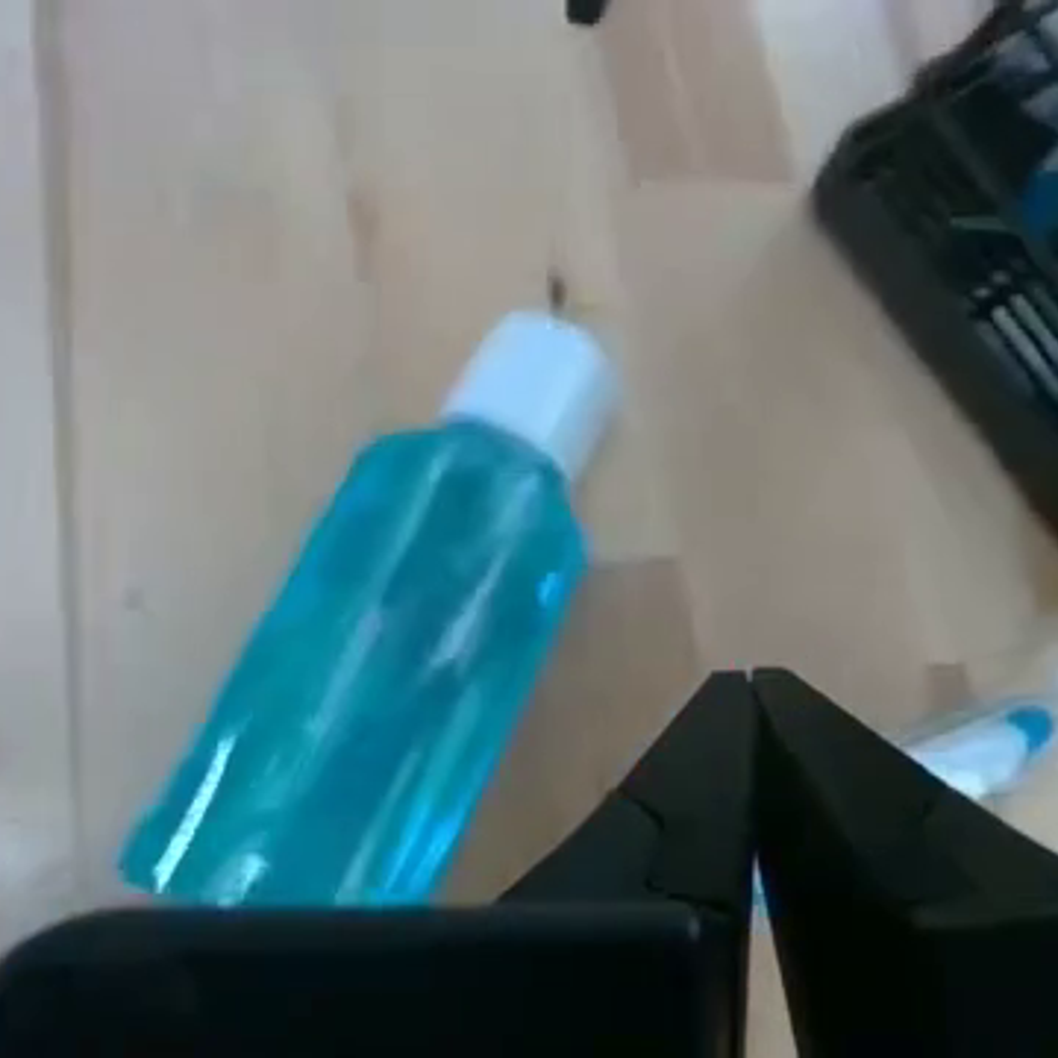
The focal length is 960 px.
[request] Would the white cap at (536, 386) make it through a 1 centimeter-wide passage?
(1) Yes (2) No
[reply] 2
